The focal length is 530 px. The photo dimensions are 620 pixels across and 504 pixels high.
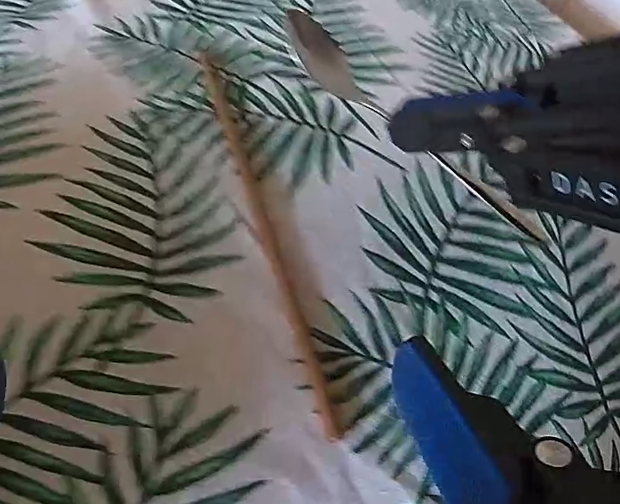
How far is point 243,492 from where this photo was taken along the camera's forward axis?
152 mm

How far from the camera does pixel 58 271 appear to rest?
180mm

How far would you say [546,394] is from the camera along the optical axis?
19.1 cm

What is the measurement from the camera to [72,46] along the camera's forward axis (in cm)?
25.4

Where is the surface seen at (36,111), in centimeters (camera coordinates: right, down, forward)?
(-13.0, -6.7, 22.2)

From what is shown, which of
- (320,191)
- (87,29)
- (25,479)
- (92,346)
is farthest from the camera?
(87,29)

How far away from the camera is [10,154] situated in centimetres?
20.5

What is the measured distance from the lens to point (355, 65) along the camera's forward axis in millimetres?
285

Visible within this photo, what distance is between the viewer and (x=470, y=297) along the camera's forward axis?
21.0 cm

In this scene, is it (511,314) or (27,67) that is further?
(27,67)

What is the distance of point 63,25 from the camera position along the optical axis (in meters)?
0.264

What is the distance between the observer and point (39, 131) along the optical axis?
21.5cm

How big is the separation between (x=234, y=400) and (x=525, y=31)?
1.136 feet

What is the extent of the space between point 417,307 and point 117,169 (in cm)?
13.6

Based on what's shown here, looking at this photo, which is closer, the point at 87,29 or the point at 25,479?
the point at 25,479

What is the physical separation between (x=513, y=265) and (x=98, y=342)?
0.567 feet

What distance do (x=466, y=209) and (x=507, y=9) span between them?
23.9 centimetres

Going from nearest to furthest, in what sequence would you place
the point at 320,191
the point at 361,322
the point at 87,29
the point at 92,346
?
the point at 92,346
the point at 361,322
the point at 320,191
the point at 87,29

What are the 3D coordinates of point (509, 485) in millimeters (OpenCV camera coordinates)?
(34, 37, 75)

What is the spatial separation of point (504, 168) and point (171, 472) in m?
0.136

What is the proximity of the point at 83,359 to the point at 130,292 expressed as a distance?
0.101 ft

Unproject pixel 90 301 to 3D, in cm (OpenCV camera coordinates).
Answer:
(-7.7, 1.9, 17.6)

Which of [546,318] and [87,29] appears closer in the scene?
[546,318]
